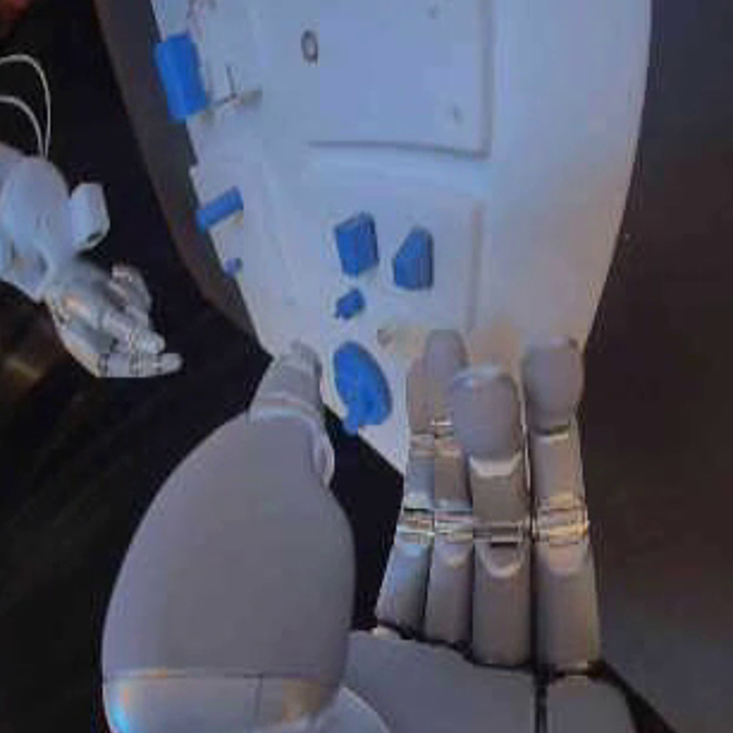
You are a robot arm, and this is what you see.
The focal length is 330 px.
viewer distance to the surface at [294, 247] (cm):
23
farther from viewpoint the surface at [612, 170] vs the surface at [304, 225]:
surface at [304, 225]
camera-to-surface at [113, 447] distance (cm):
91
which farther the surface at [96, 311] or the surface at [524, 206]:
surface at [96, 311]
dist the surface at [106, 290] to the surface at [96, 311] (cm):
3
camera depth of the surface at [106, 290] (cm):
24
